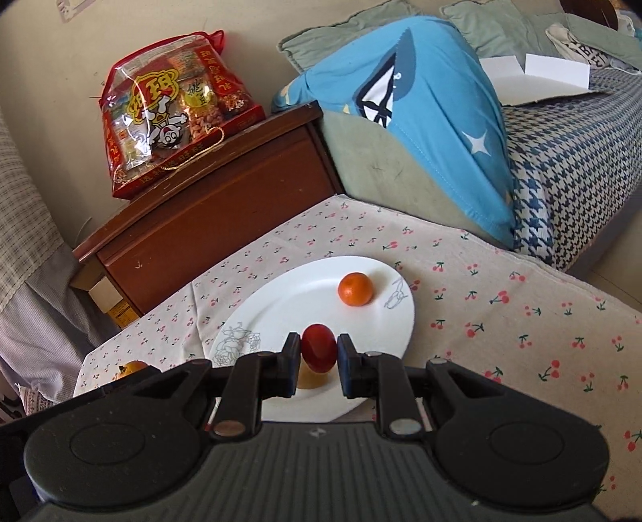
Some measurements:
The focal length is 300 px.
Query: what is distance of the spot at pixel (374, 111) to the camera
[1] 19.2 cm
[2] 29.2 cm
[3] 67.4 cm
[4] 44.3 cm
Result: [2]
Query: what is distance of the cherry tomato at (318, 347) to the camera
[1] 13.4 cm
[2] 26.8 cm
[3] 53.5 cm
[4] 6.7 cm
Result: [1]
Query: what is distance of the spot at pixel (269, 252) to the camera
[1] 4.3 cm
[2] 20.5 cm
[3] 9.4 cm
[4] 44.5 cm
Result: [4]
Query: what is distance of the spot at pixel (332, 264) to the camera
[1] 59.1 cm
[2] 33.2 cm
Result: [2]
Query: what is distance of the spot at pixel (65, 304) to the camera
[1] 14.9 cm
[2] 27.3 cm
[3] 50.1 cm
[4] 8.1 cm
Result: [3]
